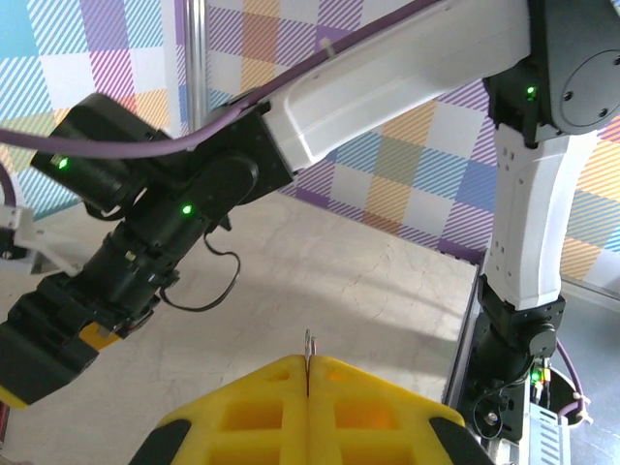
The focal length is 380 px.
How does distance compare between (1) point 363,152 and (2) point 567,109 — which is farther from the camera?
(1) point 363,152

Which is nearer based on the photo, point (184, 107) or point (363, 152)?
point (363, 152)

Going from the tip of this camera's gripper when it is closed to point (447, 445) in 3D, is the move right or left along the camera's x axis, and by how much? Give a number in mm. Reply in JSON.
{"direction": "right", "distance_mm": 21}

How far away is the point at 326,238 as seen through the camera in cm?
72.2

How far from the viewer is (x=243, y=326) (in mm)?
517

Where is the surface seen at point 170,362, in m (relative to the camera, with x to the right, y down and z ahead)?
(-0.162, 0.155, 0.456)

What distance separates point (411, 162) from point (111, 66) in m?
0.614

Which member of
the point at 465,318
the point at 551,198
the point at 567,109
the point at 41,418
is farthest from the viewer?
the point at 465,318

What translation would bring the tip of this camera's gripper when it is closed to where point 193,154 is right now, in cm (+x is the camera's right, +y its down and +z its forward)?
(-7.5, -8.8, 15.9)

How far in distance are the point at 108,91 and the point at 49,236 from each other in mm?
540

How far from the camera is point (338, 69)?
24.1 centimetres

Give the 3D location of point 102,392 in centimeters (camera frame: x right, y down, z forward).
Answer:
(-22.1, 17.4, 41.2)

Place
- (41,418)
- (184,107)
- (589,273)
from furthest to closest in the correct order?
1. (184,107)
2. (589,273)
3. (41,418)

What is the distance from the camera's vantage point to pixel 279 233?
71.6cm

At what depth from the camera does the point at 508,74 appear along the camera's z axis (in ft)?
0.895

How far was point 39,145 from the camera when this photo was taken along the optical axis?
0.654 feet

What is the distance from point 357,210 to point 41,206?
63.2cm

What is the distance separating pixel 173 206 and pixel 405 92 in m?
0.173

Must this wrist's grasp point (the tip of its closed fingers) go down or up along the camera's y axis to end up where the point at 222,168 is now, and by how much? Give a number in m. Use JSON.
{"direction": "up", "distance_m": 0.078}

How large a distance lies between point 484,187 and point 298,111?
1.921 ft

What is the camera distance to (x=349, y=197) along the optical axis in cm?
86.8

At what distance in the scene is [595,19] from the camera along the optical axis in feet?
0.721

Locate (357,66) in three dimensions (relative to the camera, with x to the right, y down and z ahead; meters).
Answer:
(0.034, -0.105, 0.239)

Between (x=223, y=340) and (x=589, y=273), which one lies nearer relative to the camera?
(x=223, y=340)

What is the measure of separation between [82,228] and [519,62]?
0.679 metres

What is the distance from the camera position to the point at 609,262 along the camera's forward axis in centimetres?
66.7

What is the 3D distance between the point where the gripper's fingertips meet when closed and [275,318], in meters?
0.453
